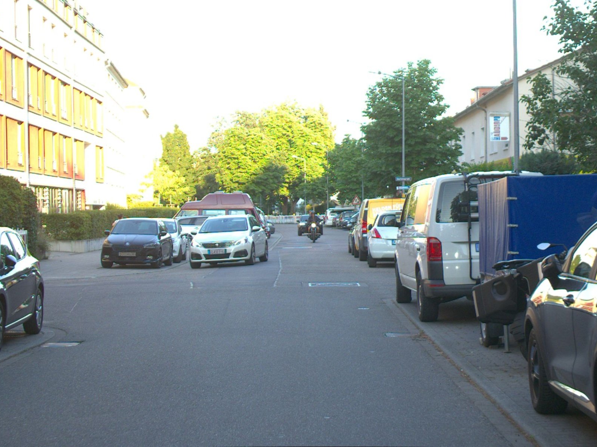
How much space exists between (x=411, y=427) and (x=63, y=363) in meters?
5.64

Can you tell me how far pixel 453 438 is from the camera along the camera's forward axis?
872 centimetres

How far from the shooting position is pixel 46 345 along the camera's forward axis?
15.7 meters

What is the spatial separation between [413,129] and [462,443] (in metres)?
60.2

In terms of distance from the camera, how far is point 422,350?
47.0ft

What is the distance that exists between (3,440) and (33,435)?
321 millimetres

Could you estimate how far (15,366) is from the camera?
13.6m

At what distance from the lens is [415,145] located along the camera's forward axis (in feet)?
223

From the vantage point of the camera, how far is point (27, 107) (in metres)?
69.9

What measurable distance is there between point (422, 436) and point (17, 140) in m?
61.0

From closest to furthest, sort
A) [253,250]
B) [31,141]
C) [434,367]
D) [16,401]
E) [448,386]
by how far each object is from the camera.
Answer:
[16,401]
[448,386]
[434,367]
[253,250]
[31,141]

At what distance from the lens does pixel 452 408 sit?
1007cm

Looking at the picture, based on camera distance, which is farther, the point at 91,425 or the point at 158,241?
the point at 158,241

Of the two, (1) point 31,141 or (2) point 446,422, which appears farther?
(1) point 31,141

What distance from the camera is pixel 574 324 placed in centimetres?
800

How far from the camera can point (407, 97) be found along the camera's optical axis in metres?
68.3

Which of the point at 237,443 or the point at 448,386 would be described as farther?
the point at 448,386

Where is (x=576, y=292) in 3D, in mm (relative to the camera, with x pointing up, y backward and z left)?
(-453, -8429, -1838)

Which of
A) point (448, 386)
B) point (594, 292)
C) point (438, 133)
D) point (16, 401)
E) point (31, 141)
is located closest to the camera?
point (594, 292)

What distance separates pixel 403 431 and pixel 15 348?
299 inches

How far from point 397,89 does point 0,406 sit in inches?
2334

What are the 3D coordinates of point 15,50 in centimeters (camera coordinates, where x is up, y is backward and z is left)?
(900, -6699, 1481)

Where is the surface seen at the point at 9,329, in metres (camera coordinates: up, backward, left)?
(-1.20, -14.66, 3.30)
